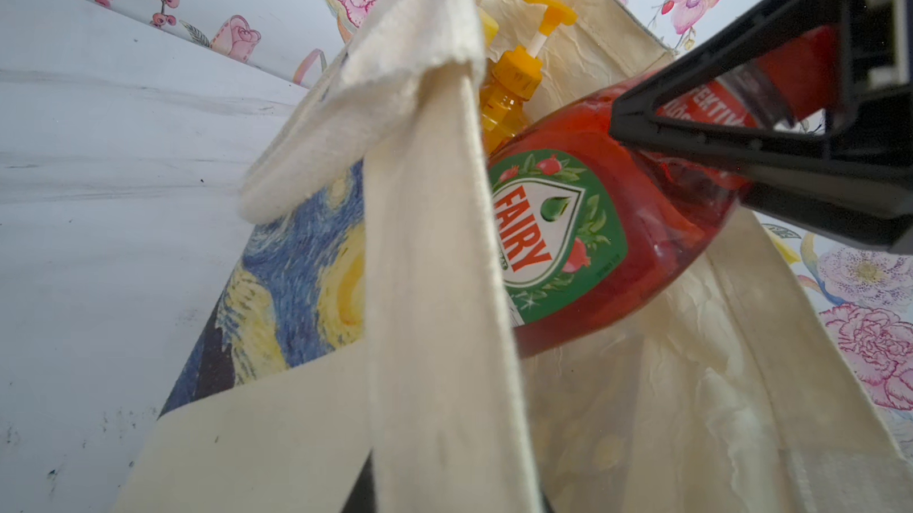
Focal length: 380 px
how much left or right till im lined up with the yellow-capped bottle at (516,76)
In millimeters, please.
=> 49 millimetres to the right
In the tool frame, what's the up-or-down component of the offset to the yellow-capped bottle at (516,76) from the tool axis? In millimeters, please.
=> 48 millimetres up
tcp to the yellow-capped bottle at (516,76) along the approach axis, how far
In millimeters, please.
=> 224 millimetres
